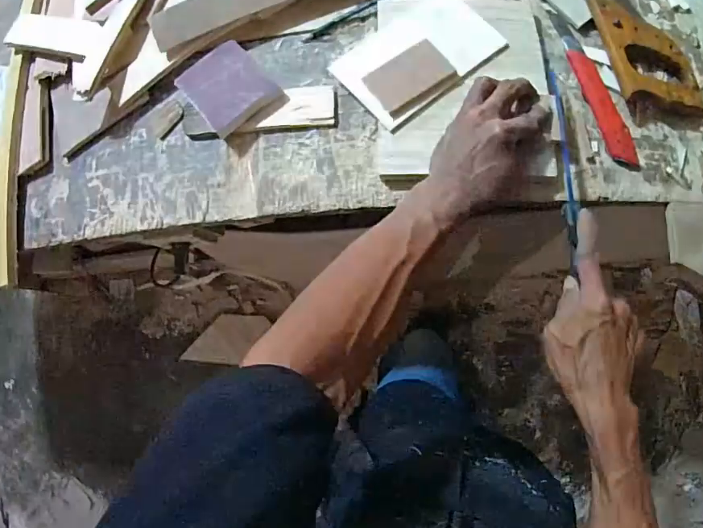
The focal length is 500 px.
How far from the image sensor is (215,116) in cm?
49.5

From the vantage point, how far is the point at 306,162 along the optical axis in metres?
0.502

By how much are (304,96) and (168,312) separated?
1.124 metres

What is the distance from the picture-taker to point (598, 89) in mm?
453

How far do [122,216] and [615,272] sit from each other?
116.7 centimetres

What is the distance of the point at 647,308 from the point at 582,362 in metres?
1.062

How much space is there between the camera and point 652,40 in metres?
0.441

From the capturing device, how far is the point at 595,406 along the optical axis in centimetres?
32.9

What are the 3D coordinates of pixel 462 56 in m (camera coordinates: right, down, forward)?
(0.112, -0.215, 0.469)

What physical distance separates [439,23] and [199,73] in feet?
0.883

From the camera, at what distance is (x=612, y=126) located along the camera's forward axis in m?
0.447

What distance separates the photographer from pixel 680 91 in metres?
0.429

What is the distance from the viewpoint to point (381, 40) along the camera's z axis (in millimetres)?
489

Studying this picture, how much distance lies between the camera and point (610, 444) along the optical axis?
0.317 metres

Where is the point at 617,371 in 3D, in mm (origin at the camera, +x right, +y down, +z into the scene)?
(206, 79, 337)

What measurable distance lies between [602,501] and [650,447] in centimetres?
114.9

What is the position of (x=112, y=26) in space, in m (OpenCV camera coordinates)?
(-0.291, -0.300, 0.509)

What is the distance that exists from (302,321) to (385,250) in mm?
87
